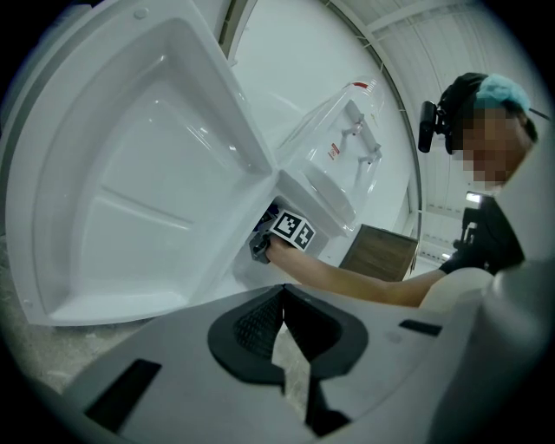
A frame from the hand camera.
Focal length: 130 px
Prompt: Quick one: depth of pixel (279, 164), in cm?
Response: That's 24.1 centimeters.

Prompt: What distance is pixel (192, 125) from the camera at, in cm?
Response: I'd say 11.7 centimeters.

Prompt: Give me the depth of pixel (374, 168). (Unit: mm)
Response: That's 396 millimeters.

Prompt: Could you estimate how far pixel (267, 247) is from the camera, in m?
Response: 0.316 meters, roughly.

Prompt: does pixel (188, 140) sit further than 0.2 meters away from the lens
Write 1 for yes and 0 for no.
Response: 0

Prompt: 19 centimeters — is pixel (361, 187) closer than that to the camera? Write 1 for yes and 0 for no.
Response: 0

